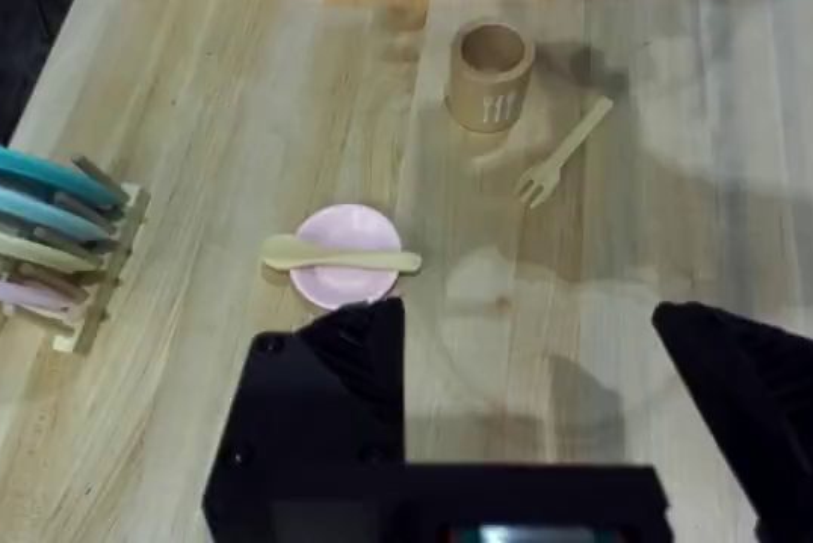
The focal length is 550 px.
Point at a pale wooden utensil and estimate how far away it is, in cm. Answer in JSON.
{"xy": [342, 259], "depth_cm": 37.8}
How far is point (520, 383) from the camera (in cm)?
35.8
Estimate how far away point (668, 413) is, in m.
0.35
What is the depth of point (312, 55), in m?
0.46
